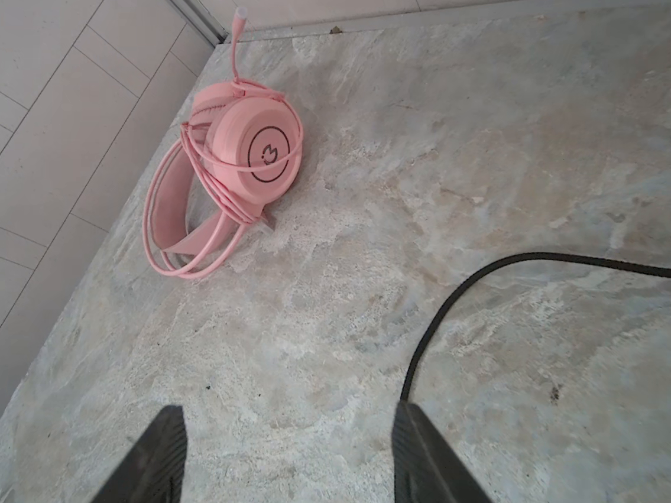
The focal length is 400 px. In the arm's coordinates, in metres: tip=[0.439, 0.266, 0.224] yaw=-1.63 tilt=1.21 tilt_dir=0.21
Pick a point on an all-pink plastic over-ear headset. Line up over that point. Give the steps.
All-pink plastic over-ear headset: at (242, 132)
Where the gripper would land: (486, 483)
Error right in the image ≈ -0.114 m
Error up in the image ≈ 0.246 m
Image right, in the arm's axes = (cos(yaw), sin(yaw)) = (cos(-1.63), sin(-1.63)) = (-0.059, -0.998)
Image up, in the arm's axes = (-sin(yaw), cos(yaw)) = (0.998, -0.059)
Move = error right × image right + error up × image up = -0.114 × (-0.059, -0.998) + 0.246 × (0.998, -0.059) = (0.252, 0.099) m
Goal = tip + move = (0.439, 0.266) + (0.252, 0.099) = (0.691, 0.365) m
Length of the move = √(0.252² + 0.099²) = 0.271 m
Lined up before the move (within 0.02 m)? 0.271 ≥ 0.02, so no
